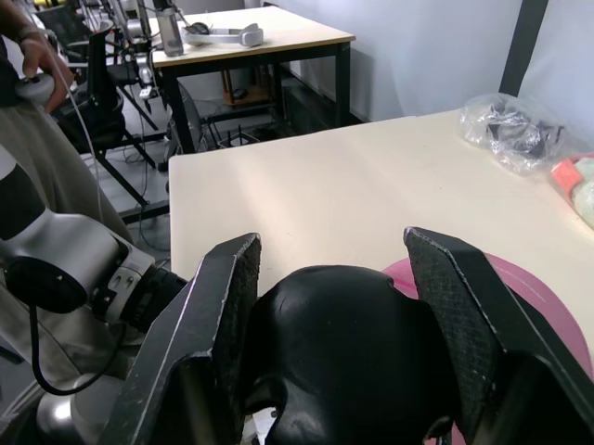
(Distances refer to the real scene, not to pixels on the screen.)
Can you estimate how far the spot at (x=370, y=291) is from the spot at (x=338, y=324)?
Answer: 1.2 cm.
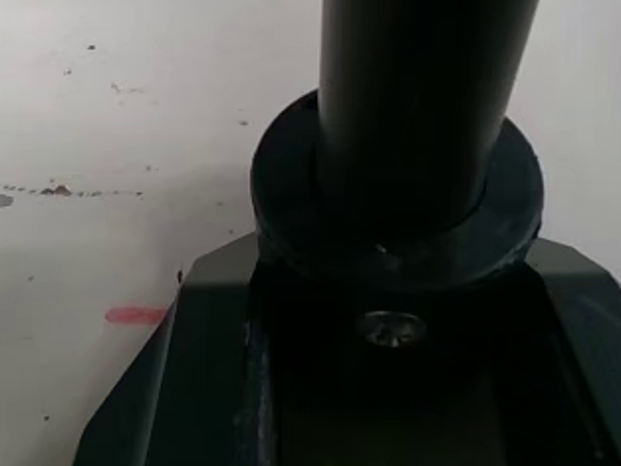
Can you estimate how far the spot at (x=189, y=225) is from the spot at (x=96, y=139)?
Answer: 2.3 cm.
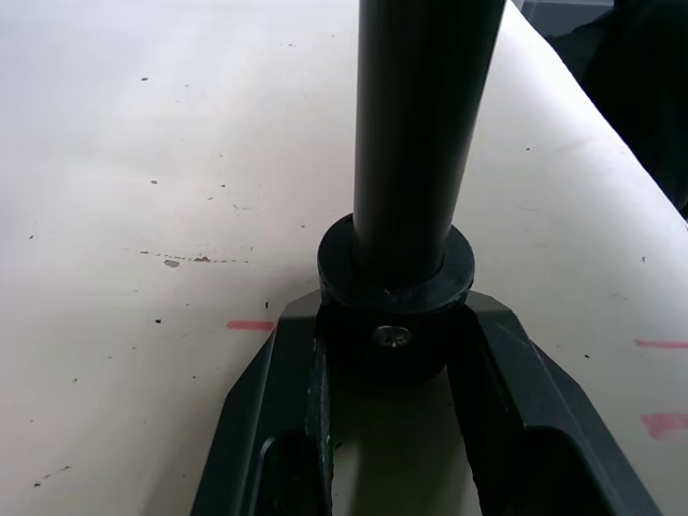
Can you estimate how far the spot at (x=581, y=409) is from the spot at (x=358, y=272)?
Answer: 4.0 cm.
